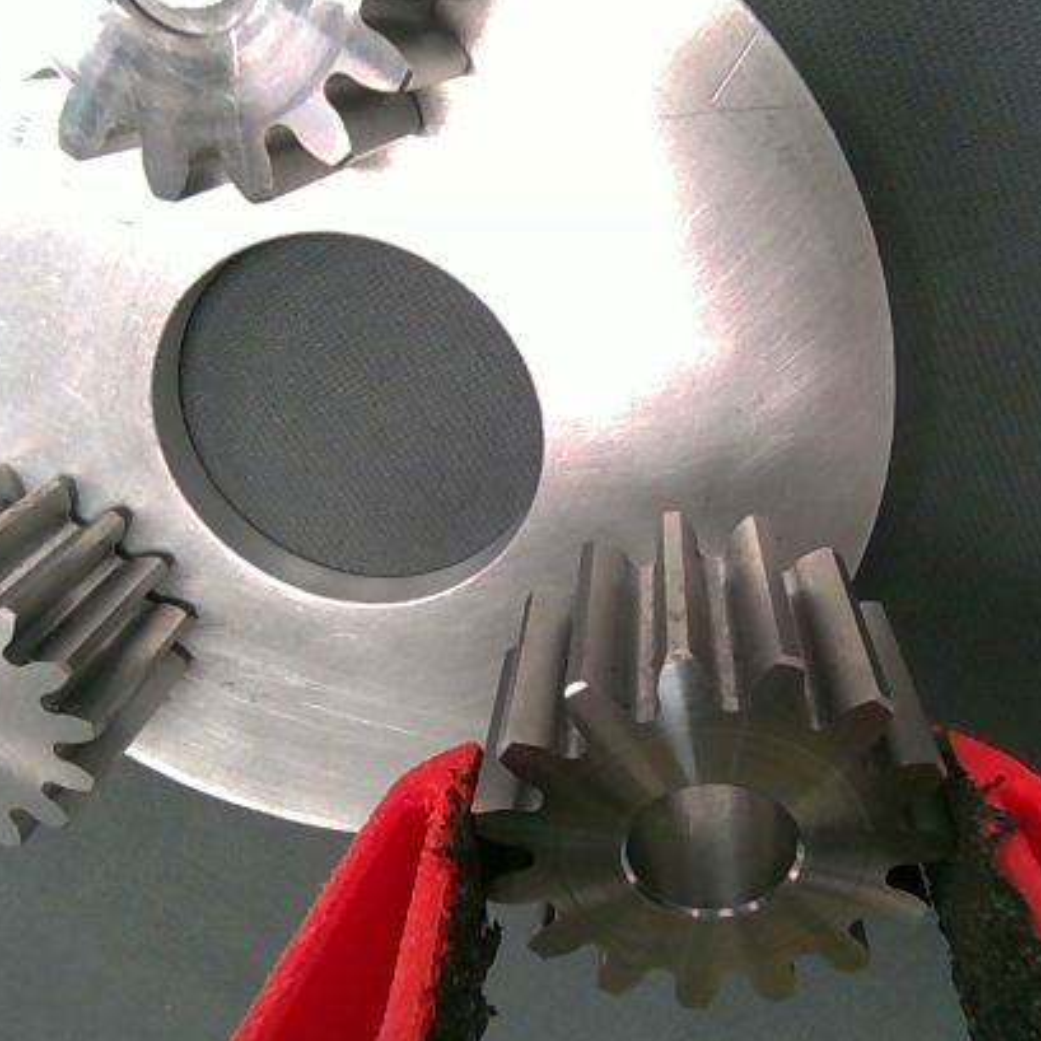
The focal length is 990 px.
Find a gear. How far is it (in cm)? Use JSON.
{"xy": [693, 853], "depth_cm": 9.0}
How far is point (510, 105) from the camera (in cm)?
10.6
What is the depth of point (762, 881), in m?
0.09
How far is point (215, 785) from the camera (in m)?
0.15
